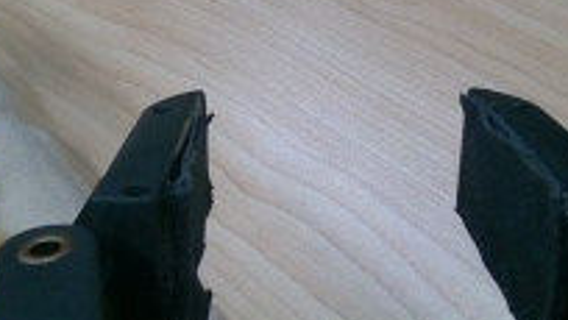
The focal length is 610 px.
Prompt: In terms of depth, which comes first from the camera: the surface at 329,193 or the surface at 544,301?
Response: the surface at 544,301

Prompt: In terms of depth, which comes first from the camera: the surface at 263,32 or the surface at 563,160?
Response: the surface at 563,160

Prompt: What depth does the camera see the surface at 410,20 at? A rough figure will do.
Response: 11 inches

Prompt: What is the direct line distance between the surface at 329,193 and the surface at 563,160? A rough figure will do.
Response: 6 inches

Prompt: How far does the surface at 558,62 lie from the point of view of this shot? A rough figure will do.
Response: 10 inches

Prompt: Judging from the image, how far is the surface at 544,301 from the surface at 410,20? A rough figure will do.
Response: 9 inches

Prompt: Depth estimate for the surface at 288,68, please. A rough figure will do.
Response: 11 inches

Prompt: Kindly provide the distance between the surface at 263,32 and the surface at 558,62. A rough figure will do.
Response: 5 inches

